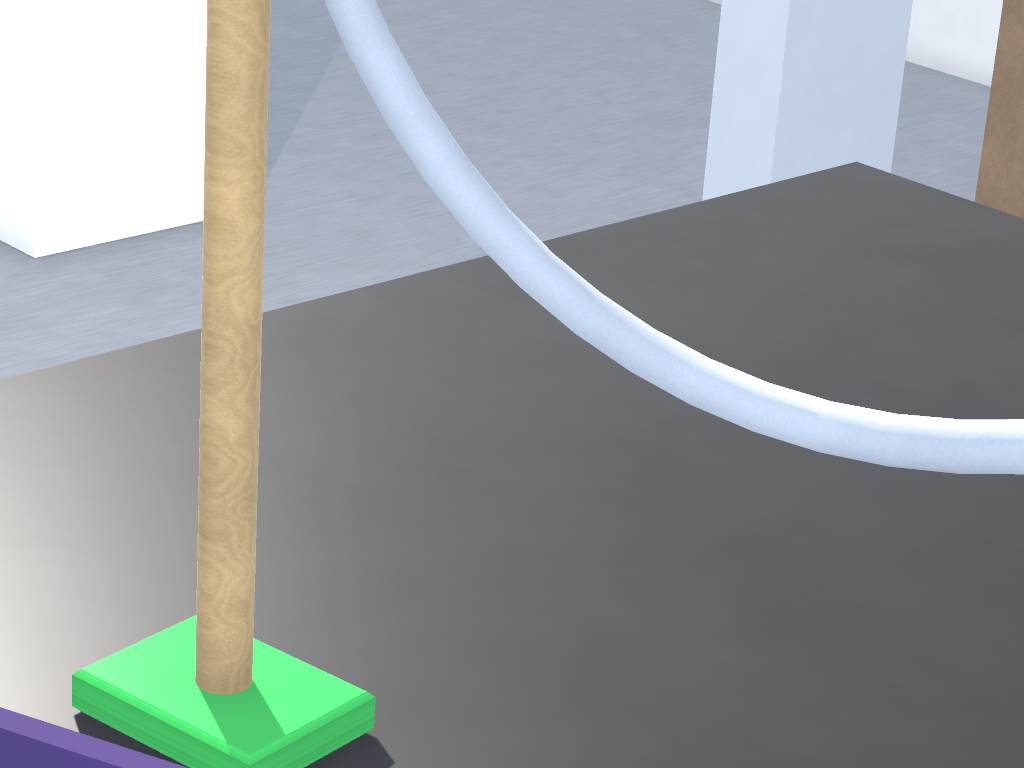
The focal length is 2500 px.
From the viewpoint of this photo, the surface at (213, 737) is 74 cm away.
In the real scene, the surface at (225, 218) and the surface at (213, 737) are separated by 15 cm, point to point.
Checking the surface at (966, 592) against the surface at (225, 218), the farther from the camera turns out to be the surface at (966, 592).
The Euclidean distance from the surface at (155, 146) to the surface at (255, 434) measures 243 cm.
